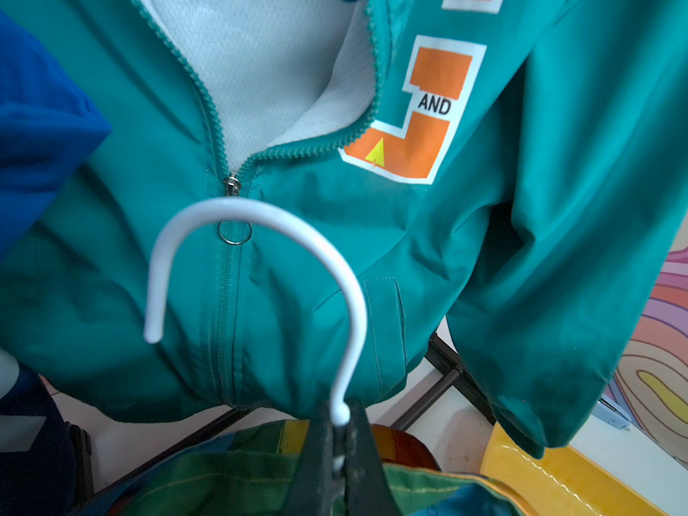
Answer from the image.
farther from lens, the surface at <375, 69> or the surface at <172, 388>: surface at <172, 388>
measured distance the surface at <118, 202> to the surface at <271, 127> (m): 0.090
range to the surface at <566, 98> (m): 0.128
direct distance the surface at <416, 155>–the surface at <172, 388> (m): 0.244
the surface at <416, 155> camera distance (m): 0.137
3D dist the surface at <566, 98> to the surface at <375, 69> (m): 0.086
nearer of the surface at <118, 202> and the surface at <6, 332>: surface at <118, 202>
